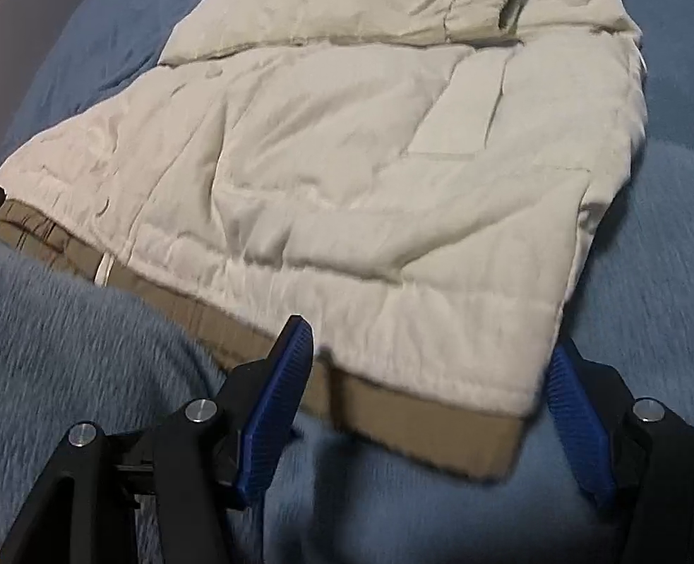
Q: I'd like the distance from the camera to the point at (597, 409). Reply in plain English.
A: Approximately 7.5 centimeters.
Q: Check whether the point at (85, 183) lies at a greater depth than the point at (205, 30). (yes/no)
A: no
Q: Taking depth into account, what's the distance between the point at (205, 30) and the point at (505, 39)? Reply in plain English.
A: Around 31.9 centimeters.
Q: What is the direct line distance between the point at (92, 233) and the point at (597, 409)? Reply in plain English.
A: It comes to 29.6 centimeters.
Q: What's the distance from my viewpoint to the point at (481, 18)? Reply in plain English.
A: I'd estimate 25.9 centimeters.
